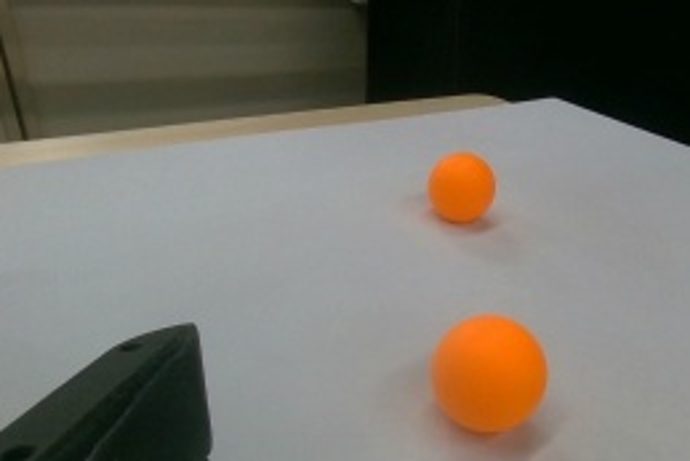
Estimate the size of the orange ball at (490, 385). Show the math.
Real size ≈ 3.9 cm
Edges: (490, 315), (490, 433)
Apparent size = 433 - 315 = 118 px
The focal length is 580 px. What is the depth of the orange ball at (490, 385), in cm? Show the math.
Distance = focal length × real size / apparent size = 580 × 3.9 / 118 = 19.2 cm
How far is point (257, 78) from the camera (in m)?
1.546
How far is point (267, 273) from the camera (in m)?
0.274
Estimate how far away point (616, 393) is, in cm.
23.3
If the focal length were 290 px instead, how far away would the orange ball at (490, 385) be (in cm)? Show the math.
Distance = focal length × real size / apparent size = 290 × 3.9 / 118 = 9.6 cm
